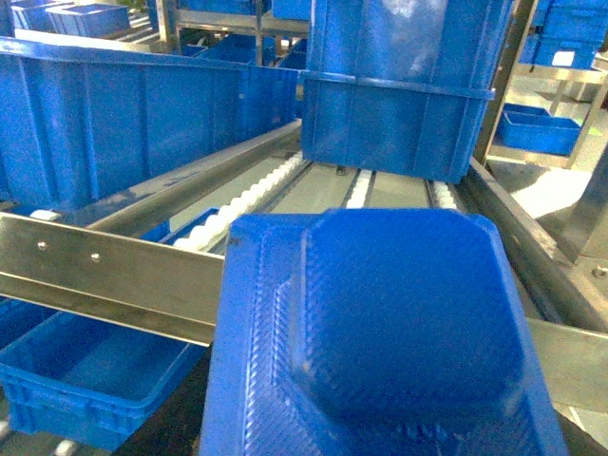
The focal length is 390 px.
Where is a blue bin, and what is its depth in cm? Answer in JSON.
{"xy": [399, 94], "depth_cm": 68.1}
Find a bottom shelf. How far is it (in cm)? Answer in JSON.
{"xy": [105, 275], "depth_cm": 35.2}
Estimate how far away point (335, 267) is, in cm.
7.1
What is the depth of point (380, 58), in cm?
67.1
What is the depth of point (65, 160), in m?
0.397
